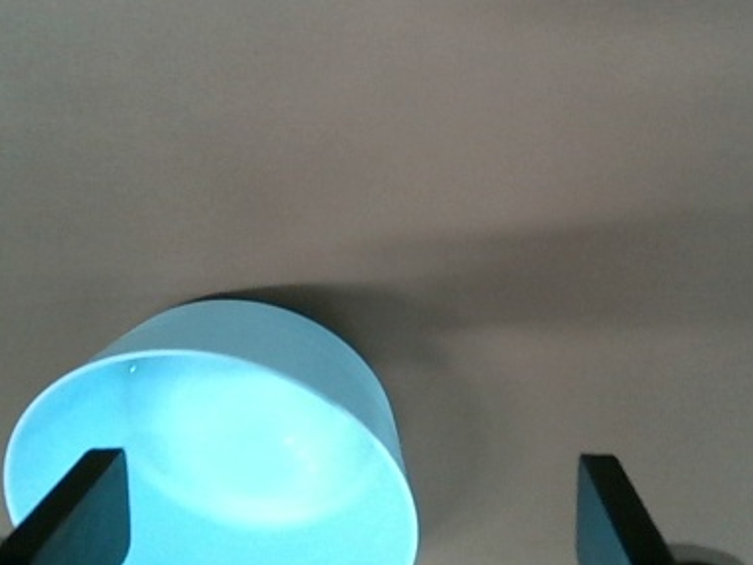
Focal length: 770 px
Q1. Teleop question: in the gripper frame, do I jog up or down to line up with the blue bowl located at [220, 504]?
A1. down

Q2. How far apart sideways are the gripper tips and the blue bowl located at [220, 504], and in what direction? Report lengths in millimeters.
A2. left: 56 mm

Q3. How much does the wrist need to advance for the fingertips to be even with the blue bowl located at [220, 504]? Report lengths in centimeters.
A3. 10.4 cm

